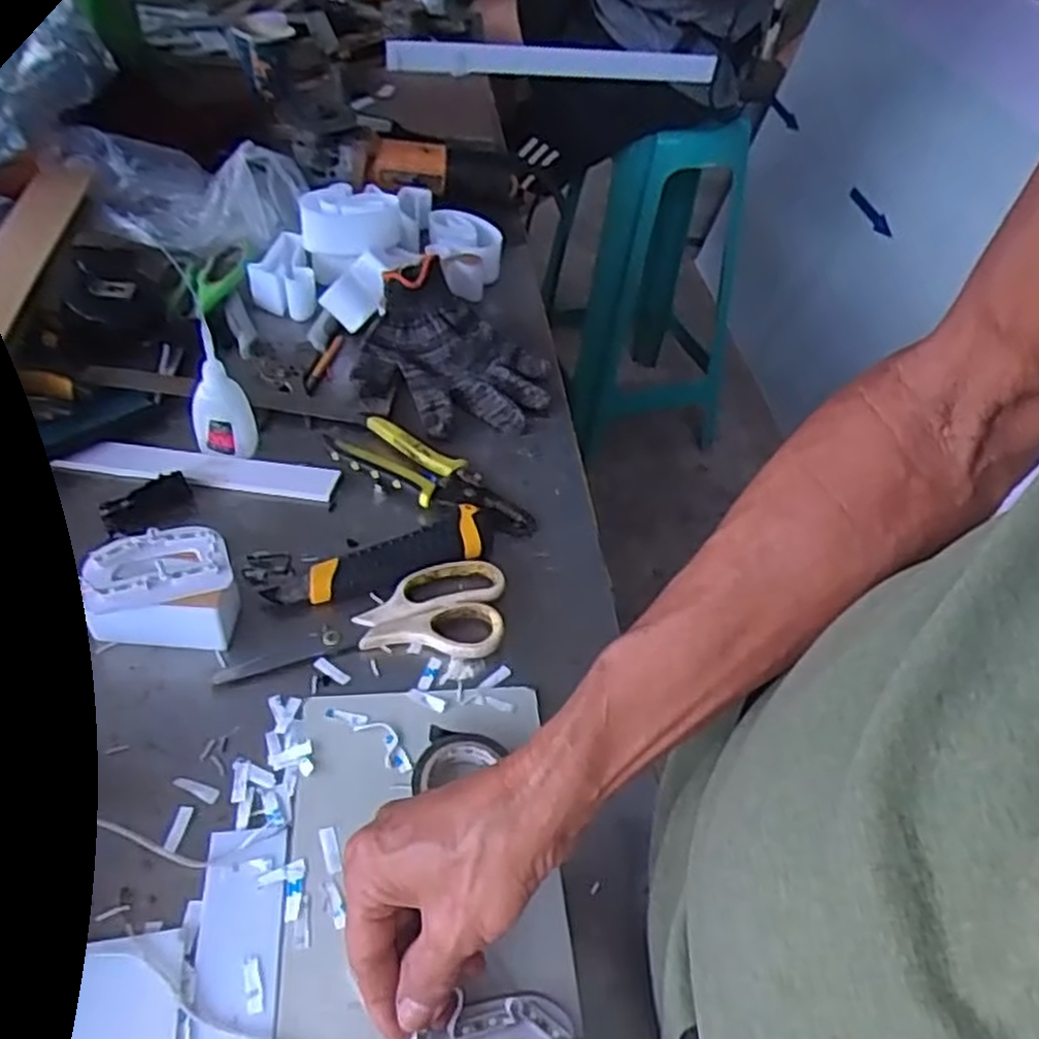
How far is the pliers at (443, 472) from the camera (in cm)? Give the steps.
Edge pixels: (332, 433), (528, 535)
Physical span across the view ≈ 16.9 cm
Span in pixels = √((528 − 332)² + (535 − 433)²) = 221 px
Focal length ≈ 820 px
Depth = focal length × physical span ÷ span in pixels = 820 × 16.9 ÷ 221 = 62.7 cm
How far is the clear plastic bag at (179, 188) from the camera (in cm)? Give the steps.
Edge pixels: (64, 156), (303, 177)
Physical span across the view ≈ 24.7 cm
Span in pixels = √((303 − 64)² + (177 − 156)²) = 240 px
Depth = focal length × physical span ÷ span in pixels = 820 × 24.7 ÷ 240 = 84.4 cm
